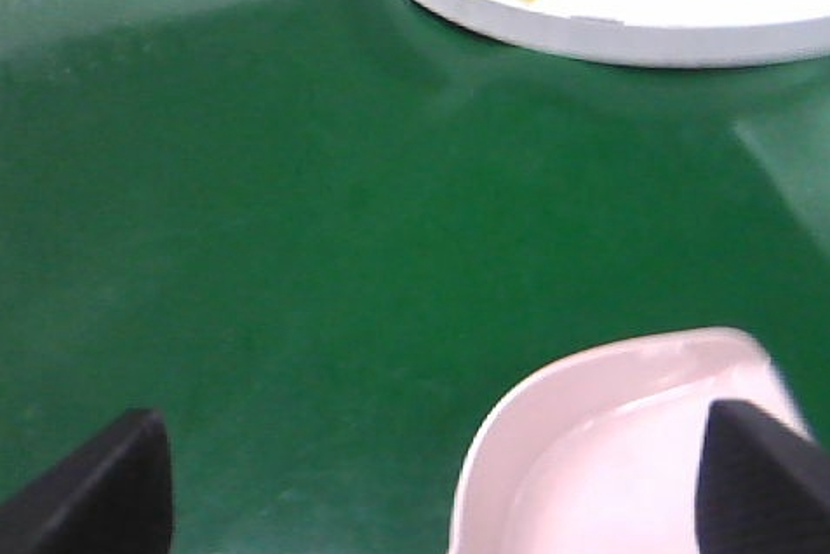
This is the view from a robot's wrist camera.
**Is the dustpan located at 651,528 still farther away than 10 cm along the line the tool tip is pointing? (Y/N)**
Y

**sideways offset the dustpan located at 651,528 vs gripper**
3.8 in right

